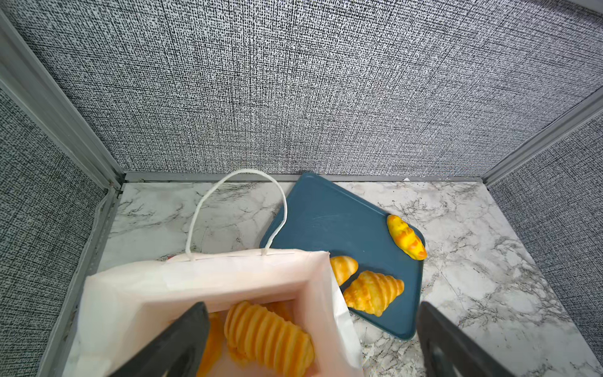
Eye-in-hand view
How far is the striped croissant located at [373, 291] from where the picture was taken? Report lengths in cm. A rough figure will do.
About 42 cm
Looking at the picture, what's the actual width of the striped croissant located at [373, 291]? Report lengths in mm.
About 91 mm
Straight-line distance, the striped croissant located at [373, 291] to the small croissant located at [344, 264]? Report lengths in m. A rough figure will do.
About 0.07 m
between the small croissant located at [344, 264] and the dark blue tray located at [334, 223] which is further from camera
The dark blue tray
